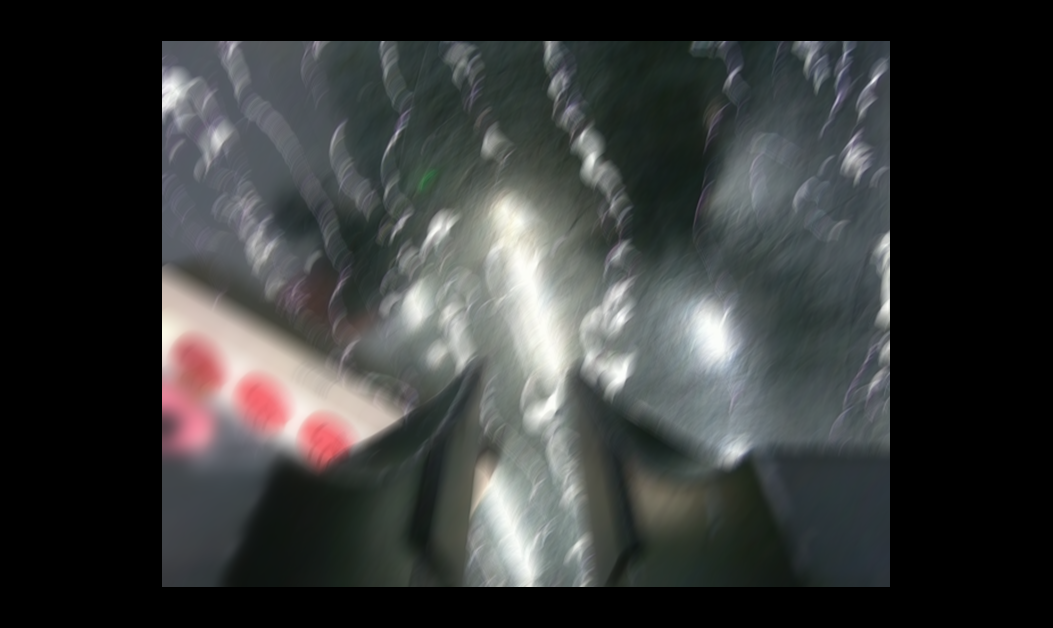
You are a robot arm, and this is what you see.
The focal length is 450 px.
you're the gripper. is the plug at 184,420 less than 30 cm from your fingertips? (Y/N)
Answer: Y
